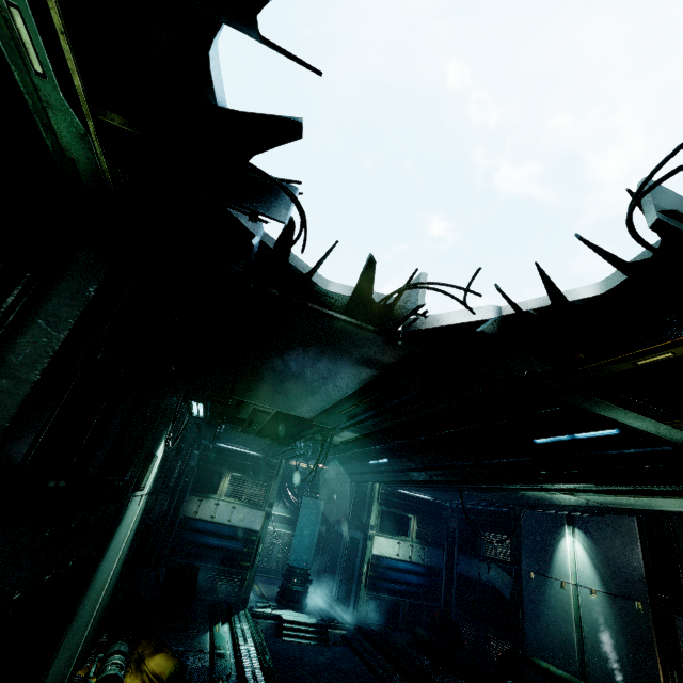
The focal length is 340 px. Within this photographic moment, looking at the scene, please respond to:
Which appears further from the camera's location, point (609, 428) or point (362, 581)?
point (362, 581)

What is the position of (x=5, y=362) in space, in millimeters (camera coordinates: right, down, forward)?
(-1661, 103, 1690)

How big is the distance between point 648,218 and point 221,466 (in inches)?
489

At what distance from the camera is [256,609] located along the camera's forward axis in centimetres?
1042

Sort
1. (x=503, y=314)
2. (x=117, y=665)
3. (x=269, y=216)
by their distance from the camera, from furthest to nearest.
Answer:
(x=117, y=665)
(x=503, y=314)
(x=269, y=216)

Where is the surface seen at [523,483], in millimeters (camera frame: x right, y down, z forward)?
(3707, 2902, 6957)

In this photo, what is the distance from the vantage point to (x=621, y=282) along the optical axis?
6.29ft

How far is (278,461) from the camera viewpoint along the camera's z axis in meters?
12.2

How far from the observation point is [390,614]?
11727 mm

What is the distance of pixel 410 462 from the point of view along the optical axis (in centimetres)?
1005

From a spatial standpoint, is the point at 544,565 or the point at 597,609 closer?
the point at 597,609

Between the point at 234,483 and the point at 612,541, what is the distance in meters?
10.6

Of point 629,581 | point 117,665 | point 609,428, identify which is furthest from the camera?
point 629,581

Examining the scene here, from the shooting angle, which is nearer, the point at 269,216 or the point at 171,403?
the point at 269,216

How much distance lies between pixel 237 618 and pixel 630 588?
9631mm

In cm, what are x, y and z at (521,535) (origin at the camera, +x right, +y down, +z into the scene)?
(552, 595, 1049)

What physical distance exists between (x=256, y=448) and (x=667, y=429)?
10.4 m

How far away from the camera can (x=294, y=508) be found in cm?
1482

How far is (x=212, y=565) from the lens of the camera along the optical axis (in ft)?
34.7

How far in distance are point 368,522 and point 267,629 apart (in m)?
4.43

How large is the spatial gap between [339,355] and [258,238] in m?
1.36

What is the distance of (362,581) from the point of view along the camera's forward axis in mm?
11664

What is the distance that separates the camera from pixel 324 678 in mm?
9102
